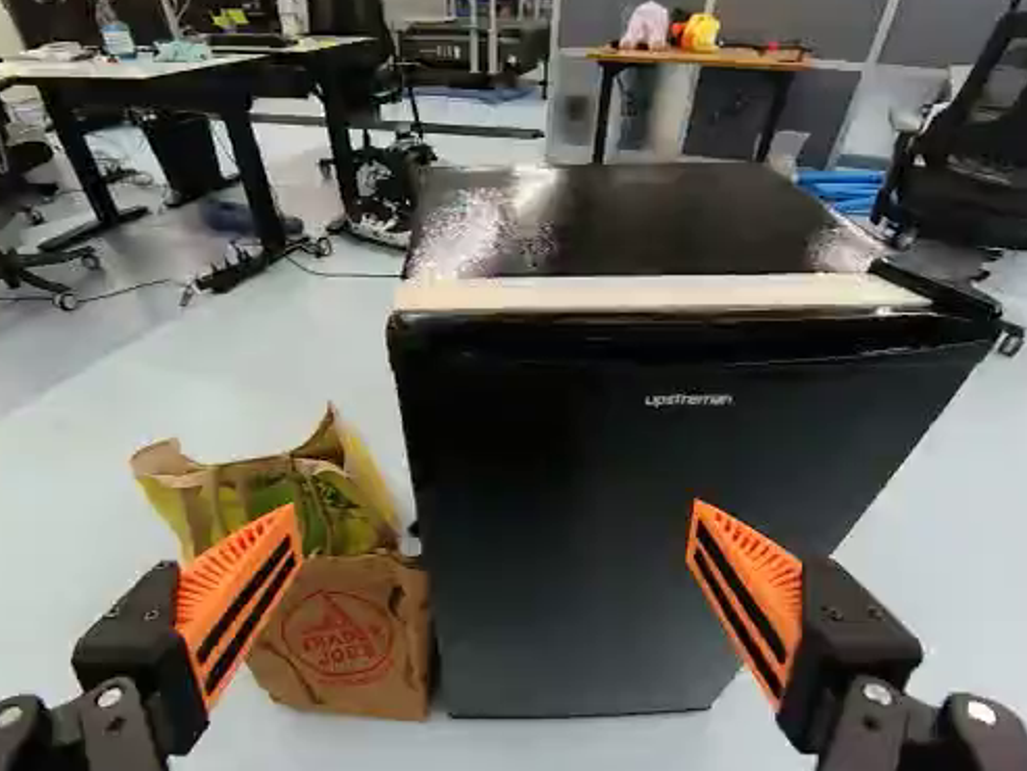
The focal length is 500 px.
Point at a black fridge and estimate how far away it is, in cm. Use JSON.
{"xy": [573, 515], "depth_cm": 48.0}
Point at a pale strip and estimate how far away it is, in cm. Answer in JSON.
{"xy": [667, 294], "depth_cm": 38.9}
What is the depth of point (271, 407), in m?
1.49
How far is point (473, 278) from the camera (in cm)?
41.0
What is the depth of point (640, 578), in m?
0.56
